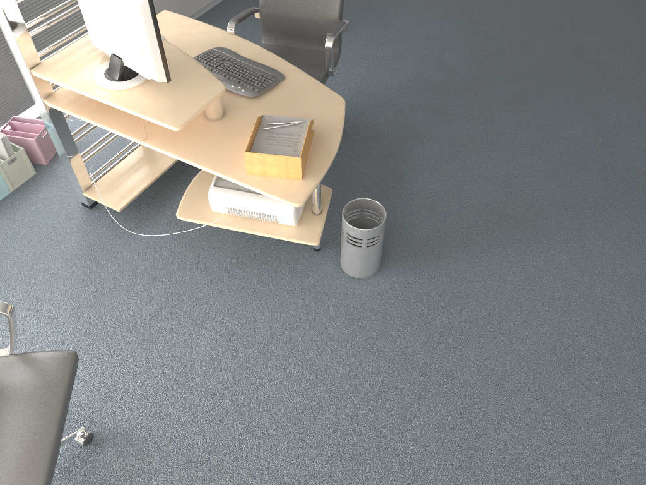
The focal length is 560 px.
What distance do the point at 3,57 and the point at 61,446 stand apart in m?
2.38

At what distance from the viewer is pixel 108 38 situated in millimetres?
2367

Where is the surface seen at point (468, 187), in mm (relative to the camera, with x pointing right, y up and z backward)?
(853, 320, -3280)

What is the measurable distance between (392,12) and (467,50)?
78 cm

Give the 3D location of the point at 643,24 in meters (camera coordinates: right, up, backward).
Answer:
(2.59, 1.76, -4.53)

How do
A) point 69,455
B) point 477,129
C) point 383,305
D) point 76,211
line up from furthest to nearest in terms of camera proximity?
point 477,129, point 76,211, point 383,305, point 69,455

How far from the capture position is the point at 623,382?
2473mm

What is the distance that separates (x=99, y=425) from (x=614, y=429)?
2.15 metres

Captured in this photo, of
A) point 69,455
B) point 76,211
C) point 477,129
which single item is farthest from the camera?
point 477,129

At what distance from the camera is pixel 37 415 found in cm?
180

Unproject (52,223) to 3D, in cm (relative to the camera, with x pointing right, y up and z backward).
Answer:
(-150, 11, -309)

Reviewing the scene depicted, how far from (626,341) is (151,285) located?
2.30 metres

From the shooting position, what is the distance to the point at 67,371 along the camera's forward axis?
75.2 inches

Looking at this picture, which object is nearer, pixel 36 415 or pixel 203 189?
pixel 36 415

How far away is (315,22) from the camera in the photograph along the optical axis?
3.18m

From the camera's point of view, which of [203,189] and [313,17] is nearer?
[203,189]

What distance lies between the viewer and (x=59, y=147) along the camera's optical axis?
283 centimetres

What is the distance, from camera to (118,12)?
7.14 ft

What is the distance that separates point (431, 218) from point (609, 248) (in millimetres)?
943

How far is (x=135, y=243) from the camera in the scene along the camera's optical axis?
299 cm

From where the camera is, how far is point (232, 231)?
3.05 metres

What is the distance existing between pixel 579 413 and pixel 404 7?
11.8ft

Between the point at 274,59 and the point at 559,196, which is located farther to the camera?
the point at 559,196
